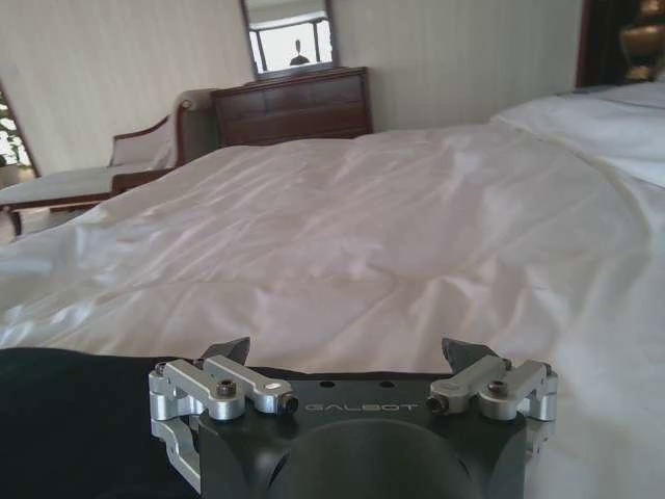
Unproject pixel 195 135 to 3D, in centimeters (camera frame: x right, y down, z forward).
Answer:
(-98.9, -87.8, 302.7)

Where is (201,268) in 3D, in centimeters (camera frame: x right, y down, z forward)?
(-17.5, 2.2, 56.0)

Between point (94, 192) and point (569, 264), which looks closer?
point (569, 264)

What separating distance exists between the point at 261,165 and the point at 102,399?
900 mm

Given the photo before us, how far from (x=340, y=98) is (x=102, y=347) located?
278.0cm

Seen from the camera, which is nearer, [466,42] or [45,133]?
[466,42]

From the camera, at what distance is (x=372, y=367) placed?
34.5 cm

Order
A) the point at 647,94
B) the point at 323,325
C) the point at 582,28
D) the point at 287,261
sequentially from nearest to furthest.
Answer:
the point at 323,325 < the point at 287,261 < the point at 647,94 < the point at 582,28

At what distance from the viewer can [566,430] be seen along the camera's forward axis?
0.260 m

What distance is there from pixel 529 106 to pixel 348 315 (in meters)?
1.215

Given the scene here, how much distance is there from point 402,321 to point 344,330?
58mm

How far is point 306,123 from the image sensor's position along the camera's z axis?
298.0cm

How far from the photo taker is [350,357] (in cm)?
36.1

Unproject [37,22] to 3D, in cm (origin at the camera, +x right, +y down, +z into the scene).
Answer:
(-239.7, -190.8, 332.7)

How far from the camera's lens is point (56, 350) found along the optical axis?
14.46 inches

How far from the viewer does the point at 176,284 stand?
508mm

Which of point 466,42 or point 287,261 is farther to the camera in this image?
point 466,42

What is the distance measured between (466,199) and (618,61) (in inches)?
121.20

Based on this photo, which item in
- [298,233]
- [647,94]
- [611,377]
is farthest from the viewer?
[647,94]

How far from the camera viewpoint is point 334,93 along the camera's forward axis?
9.447 ft

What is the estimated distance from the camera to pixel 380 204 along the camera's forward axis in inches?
27.62

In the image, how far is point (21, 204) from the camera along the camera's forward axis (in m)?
3.192

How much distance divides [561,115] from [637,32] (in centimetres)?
128.8
